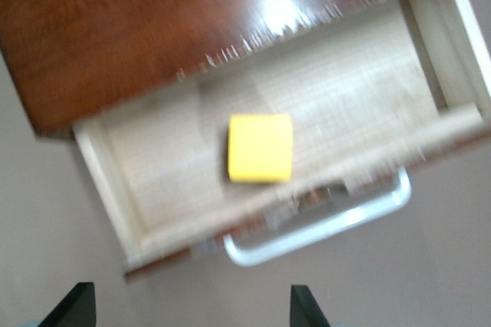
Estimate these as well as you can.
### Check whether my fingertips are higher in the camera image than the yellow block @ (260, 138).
No.

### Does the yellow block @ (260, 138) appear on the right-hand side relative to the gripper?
Yes.

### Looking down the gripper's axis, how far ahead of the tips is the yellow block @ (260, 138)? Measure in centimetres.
12.7

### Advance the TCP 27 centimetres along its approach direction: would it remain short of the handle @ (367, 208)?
No.

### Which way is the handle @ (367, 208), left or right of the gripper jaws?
right

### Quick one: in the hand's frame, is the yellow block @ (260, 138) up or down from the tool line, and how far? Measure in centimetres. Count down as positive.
-7.4

